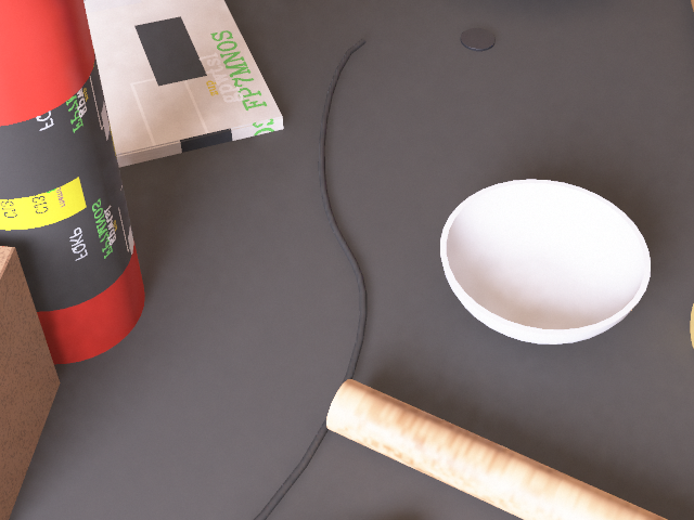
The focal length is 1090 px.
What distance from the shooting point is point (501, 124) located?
64.8cm

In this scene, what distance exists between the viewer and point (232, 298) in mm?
557

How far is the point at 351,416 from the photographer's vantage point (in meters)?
0.483

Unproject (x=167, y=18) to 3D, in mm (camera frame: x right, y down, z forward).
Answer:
(-115, -154, 701)

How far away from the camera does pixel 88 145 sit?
0.452 meters

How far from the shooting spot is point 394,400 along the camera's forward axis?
487mm

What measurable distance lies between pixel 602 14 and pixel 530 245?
22.7 centimetres

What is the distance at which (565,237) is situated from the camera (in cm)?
57.3

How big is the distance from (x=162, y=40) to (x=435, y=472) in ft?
1.145

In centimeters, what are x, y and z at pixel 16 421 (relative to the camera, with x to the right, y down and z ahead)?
(-14.1, 6.9, 47.1)

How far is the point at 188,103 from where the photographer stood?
0.645 meters

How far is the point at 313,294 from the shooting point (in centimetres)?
55.9

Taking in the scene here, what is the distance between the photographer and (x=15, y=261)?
1.485 feet

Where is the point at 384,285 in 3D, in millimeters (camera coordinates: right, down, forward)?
(19, 13, 563)

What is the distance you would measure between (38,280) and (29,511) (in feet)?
0.330

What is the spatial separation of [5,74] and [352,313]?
0.217 metres
